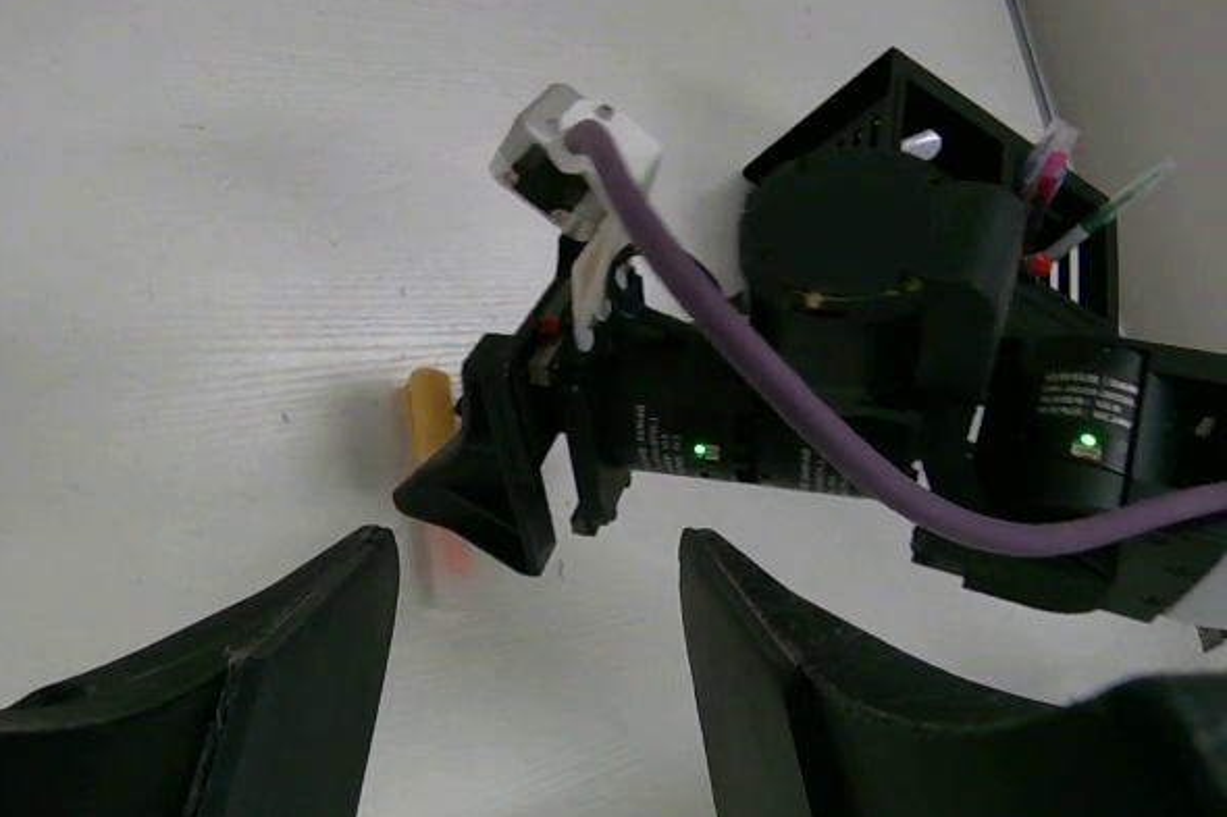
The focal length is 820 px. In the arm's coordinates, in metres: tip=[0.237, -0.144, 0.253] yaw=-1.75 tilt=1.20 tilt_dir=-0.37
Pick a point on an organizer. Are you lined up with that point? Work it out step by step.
Organizer: pixel (897, 98)
Going straight down, the gripper lands at: (322, 624)
Gap right in the image ≈ 0.244 m
Gap up in the image ≈ 0.259 m
Image right, in the arm's axes = (cos(yaw), sin(yaw)) = (cos(-1.75), sin(-1.75)) = (-0.178, -0.984)
Image up, in the arm's axes = (-sin(yaw), cos(yaw)) = (0.984, -0.178)
Move = gap right × image right + gap up × image up = 0.244 × (-0.178, -0.984) + 0.259 × (0.984, -0.178) = (0.211, -0.286) m
New position = tip + move = (0.237, -0.144) + (0.211, -0.286) = (0.448, -0.430) m
Distance to move = √(0.211² + (-0.286)²) = 0.355 m
Lined up (within 0.02 m)? 0.355 ≥ 0.02, so no
